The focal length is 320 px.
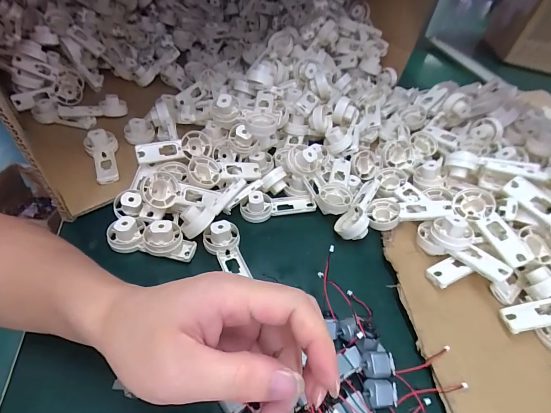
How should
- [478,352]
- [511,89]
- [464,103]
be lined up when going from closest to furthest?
1. [478,352]
2. [464,103]
3. [511,89]

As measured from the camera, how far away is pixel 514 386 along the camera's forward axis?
26.7cm

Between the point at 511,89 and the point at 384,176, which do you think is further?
the point at 511,89

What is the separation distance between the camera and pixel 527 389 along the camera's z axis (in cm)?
26.6

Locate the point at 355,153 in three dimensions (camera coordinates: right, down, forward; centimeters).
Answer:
(11.1, -7.3, 44.2)

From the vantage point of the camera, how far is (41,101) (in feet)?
1.539

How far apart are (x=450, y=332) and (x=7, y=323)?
0.376m

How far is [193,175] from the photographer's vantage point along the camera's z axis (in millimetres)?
372

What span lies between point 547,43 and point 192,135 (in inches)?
38.87

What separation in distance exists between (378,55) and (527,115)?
0.284 metres

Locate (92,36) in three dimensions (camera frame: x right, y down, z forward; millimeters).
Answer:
(-309, -287, 537)

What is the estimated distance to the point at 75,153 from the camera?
497 mm

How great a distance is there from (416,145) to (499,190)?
147 millimetres

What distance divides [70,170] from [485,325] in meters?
0.593

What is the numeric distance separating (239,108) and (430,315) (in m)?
0.332

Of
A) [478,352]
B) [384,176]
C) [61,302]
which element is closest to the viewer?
[61,302]

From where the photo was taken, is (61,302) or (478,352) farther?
(478,352)

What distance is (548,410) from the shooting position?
0.257 meters

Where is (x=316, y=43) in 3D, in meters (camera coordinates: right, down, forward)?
(0.075, -0.297, 0.582)

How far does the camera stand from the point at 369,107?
52.3 centimetres

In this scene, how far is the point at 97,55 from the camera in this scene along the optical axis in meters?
0.544

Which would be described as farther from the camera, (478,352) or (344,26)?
(344,26)

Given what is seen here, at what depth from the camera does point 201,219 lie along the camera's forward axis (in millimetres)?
342
